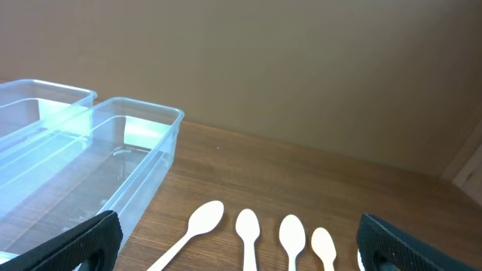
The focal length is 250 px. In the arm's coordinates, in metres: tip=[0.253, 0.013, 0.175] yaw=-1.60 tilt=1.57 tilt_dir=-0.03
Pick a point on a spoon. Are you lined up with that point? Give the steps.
Spoon: pixel (291, 229)
Spot straight below the gripper: below the picture
Gap right in the picture ~ 0.111 m
Gap up in the picture ~ 0.186 m
Picture right, in the arm's axes = (cos(yaw), sin(yaw)) = (cos(-1.60), sin(-1.60)) = (-0.029, -1.000)
Picture up, in the arm's axes = (-sin(yaw), cos(yaw)) = (1.000, -0.029)
Move = gap right * picture right + gap up * picture up = 0.111 * (-0.029, -1.000) + 0.186 * (1.000, -0.029) = (0.183, -0.116) m
Target = tip + move = (0.253, 0.013) + (0.183, -0.116) = (0.436, -0.103) m
Distance to move = sqrt(0.183**2 + (-0.116)**2) = 0.217 m
Lined up (within 0.02 m)? 0.217 >= 0.02, so no
